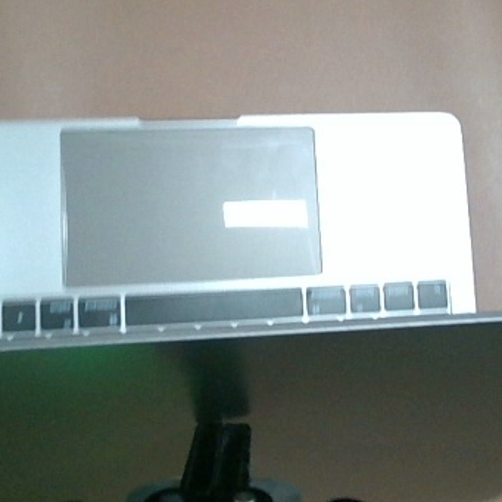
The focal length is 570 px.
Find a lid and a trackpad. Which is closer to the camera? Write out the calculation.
Lid: at (227, 384), depth ≈ 14.4 cm
Trackpad: at (189, 208), depth ≈ 30.0 cm
Comparison: 14.4 < 30.0
Answer: lid
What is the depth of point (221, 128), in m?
0.308
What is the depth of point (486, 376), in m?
0.157
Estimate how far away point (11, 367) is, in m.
0.126
